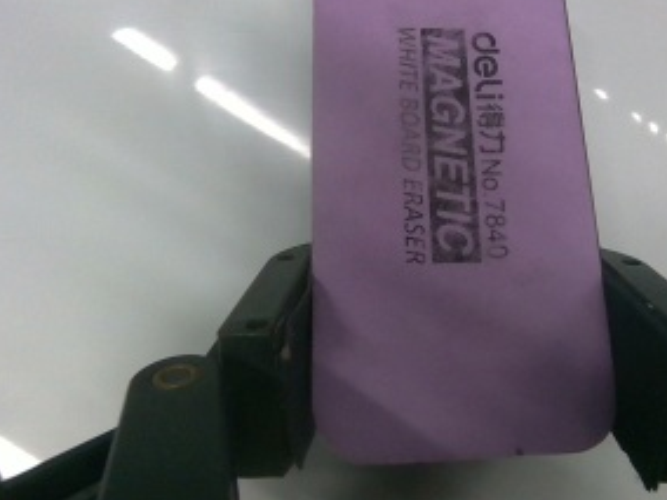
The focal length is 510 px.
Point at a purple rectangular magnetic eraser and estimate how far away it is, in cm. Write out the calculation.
Pixel: (466, 362)
Opposite edges: (315, 220), (593, 220)
Span in the image = 593 - 315 = 278 px
Physical span ≈ 4.3 cm
Distance from the camera = focal length × physical span / span in the image = 510 × 4.3 / 278 = 7.9 cm
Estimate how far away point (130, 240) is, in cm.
10.9
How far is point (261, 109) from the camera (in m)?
0.12
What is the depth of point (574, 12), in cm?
14.3
